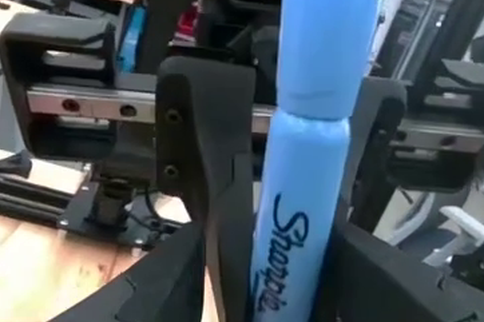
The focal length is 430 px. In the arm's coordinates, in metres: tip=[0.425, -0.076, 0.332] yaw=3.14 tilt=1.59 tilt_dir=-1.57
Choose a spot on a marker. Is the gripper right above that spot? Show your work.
Marker: at (297, 191)
Spot straight below the gripper: (267, 251)
Gap right in the image: about -0.004 m
Gap up in the image: about -0.016 m (measured parallel to the ground, though from here the point appears above the landing spot)
Image right, in the arm's axes = (cos(yaw), sin(yaw)) = (cos(3.14), sin(3.14)) = (-1.000, 0.002)
Image up, in the arm's axes = (-sin(yaw), cos(yaw)) = (-0.002, -1.000)
Move = gap right * image right + gap up * image up = -0.004 * (-1.000, 0.002) + (-0.016) * (-0.002, -1.000) = (0.004, 0.016) m
Goal = tip + move = (0.425, -0.076) + (0.004, 0.016) = (0.429, -0.060) m
Length of the move = sqrt(0.004^2 + 0.016^2) = 0.016 m
Lined up (within 0.02 m)? 0.016 < 0.02, so yes
